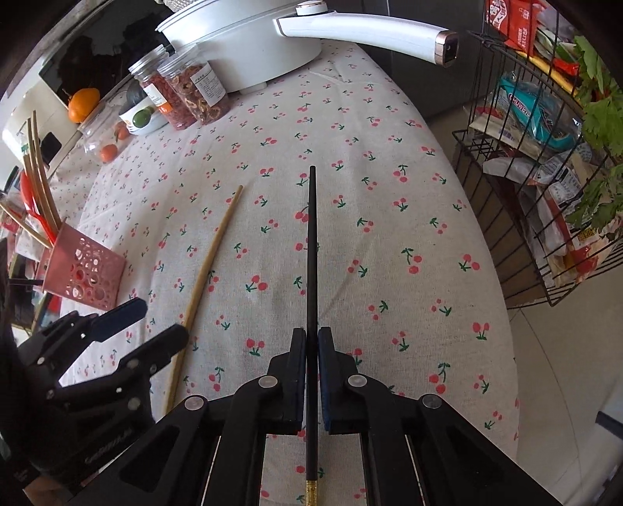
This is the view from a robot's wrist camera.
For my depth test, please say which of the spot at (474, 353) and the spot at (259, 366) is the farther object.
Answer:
the spot at (259, 366)
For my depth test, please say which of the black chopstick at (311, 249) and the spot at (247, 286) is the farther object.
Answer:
the spot at (247, 286)
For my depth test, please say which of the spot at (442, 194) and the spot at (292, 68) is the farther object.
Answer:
the spot at (292, 68)
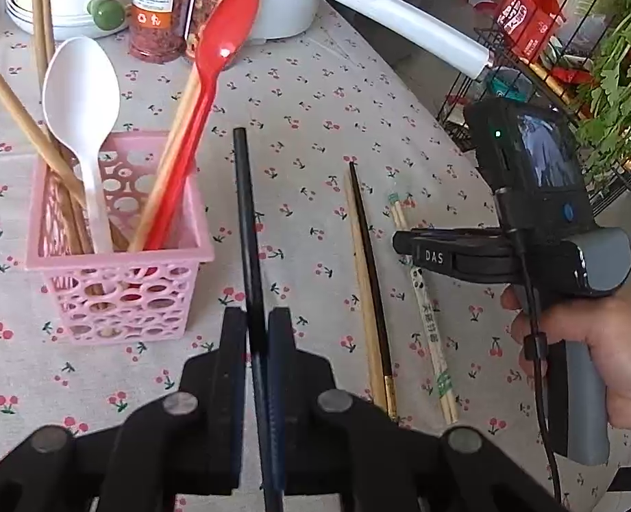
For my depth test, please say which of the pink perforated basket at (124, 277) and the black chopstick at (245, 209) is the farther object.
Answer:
the pink perforated basket
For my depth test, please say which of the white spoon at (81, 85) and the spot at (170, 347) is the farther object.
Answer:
the spot at (170, 347)
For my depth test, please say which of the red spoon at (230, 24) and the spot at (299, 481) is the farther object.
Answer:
the red spoon at (230, 24)
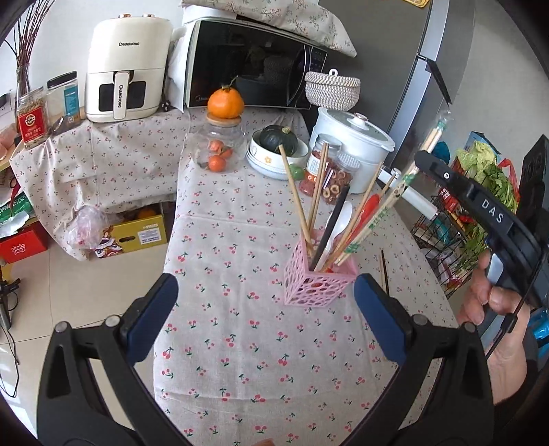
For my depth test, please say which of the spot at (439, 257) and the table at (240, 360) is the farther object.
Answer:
the spot at (439, 257)
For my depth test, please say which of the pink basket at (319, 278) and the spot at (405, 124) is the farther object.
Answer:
the spot at (405, 124)
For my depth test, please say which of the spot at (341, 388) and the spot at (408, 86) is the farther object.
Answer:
the spot at (408, 86)
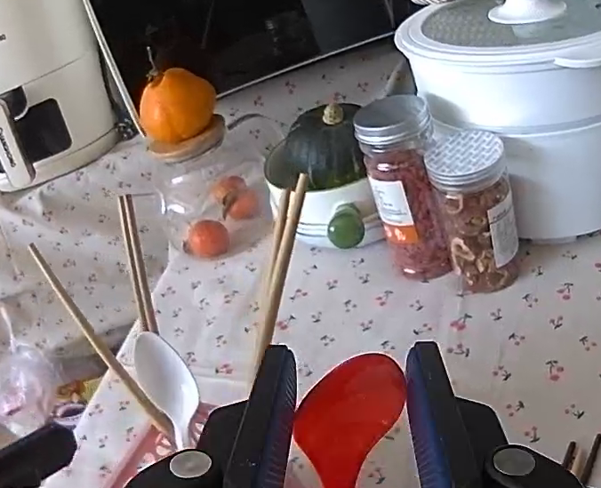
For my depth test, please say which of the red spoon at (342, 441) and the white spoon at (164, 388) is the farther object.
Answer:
the white spoon
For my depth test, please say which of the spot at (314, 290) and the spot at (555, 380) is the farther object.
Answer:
the spot at (314, 290)
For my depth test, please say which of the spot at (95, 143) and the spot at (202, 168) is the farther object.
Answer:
the spot at (95, 143)
